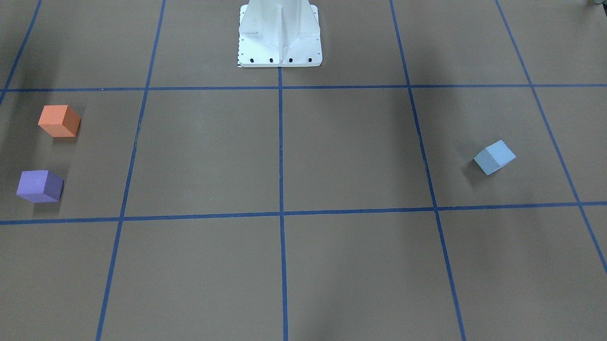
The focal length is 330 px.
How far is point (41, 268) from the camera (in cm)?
75.2
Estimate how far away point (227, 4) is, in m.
1.13
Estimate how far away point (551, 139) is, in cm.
96.5
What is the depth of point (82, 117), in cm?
91.2
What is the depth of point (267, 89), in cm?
98.7
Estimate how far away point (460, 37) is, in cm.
111.8
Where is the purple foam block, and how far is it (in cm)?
(38, 186), 76.9 cm
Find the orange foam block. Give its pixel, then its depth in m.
(59, 121), 0.840 m
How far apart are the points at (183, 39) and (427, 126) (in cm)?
81.5
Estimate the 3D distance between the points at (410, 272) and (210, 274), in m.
0.47
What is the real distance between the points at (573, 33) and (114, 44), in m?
1.55
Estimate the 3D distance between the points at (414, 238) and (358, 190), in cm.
18.3
